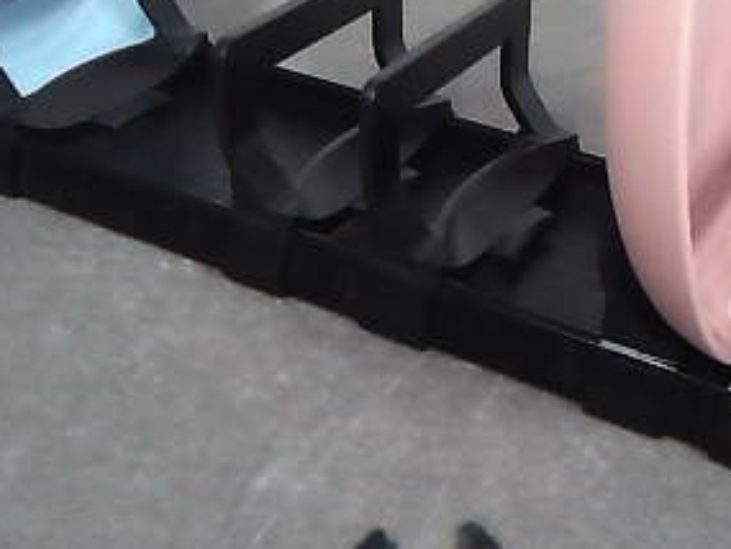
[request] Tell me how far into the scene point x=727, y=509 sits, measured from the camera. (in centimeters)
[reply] 29.1
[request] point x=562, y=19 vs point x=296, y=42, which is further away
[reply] point x=562, y=19
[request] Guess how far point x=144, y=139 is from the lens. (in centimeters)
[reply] 44.1
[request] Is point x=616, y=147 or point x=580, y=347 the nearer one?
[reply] point x=616, y=147
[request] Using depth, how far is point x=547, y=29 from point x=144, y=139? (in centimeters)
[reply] 22.4
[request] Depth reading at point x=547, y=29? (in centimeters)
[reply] 56.6
